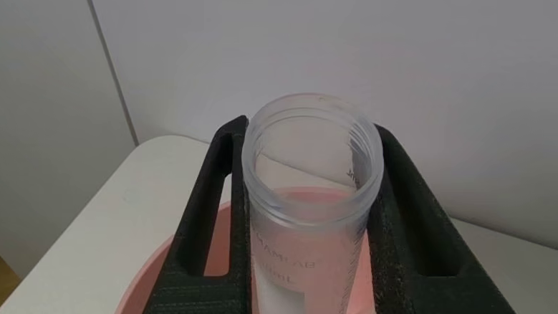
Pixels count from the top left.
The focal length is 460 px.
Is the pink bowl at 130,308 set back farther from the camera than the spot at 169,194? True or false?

false

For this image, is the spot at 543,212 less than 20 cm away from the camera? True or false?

false

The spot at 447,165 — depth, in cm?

26.9

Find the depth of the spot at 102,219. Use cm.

30.2

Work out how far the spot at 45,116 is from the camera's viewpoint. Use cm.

38.9

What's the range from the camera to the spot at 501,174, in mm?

259

